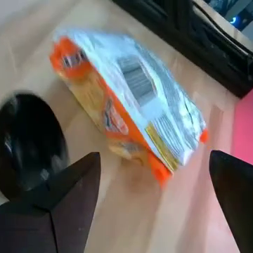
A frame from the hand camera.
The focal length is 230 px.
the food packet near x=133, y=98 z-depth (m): 0.13
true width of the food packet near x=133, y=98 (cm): 7
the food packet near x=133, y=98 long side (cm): 10
